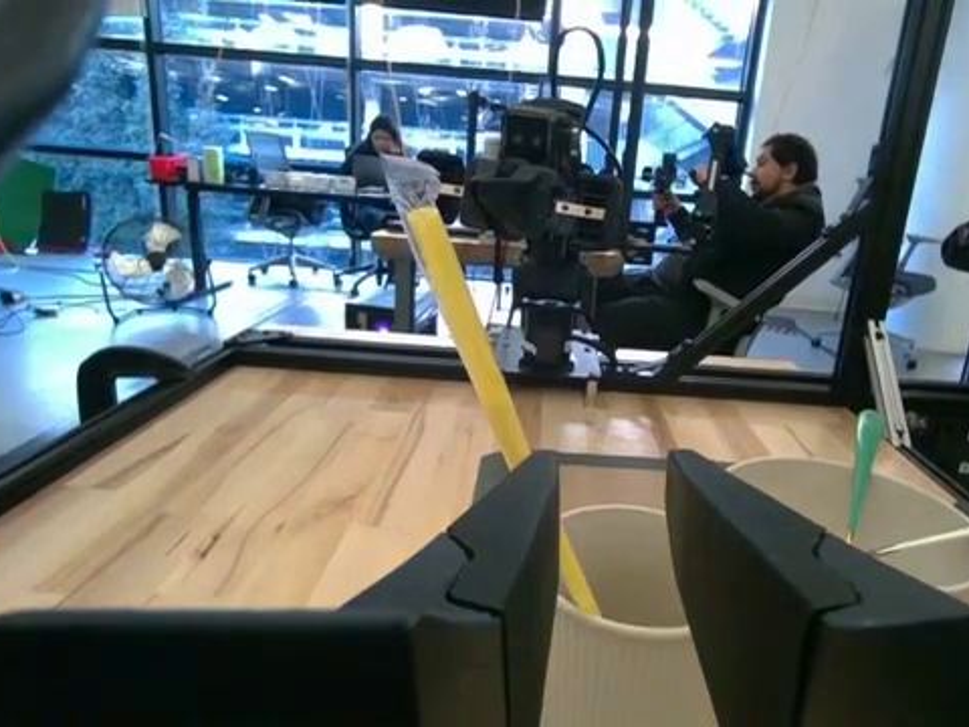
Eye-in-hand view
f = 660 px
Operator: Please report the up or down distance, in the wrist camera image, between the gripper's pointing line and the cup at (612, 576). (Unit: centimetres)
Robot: down by 13.1
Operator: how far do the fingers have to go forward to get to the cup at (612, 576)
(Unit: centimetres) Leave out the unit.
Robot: 14.8
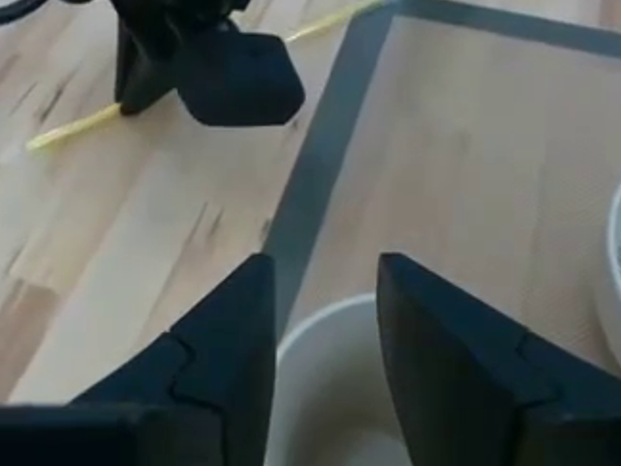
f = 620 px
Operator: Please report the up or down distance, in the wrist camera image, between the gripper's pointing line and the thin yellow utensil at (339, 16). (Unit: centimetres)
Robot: up by 1.3
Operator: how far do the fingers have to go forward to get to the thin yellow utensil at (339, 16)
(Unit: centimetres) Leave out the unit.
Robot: 36.6
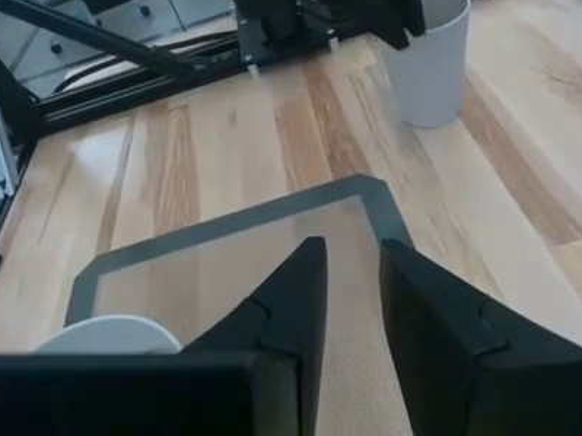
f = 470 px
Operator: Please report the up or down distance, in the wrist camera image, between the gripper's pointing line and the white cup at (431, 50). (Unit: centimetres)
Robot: up by 1.8
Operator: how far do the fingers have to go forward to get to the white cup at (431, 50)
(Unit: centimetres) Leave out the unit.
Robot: 28.6
